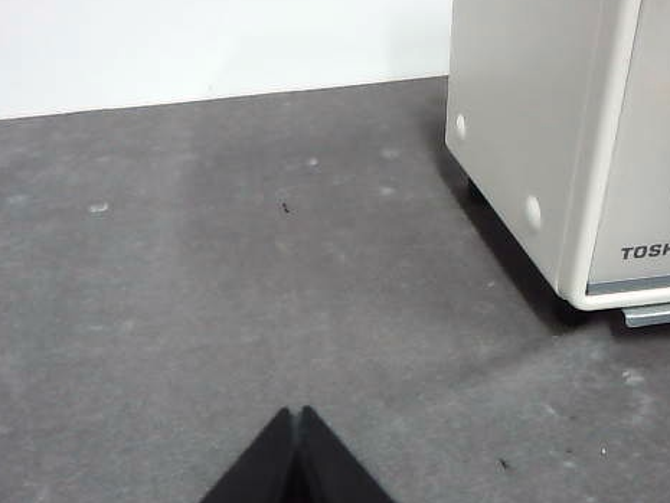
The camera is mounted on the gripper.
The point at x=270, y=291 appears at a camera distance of 39 cm.
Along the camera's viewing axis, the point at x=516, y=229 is 36 cm out.
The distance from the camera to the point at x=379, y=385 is 31 cm.
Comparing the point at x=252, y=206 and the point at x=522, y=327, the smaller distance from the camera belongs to the point at x=522, y=327.
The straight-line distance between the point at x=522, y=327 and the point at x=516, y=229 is 5 cm.
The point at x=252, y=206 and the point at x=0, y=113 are 38 cm apart.
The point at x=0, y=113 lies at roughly 69 cm from the camera.
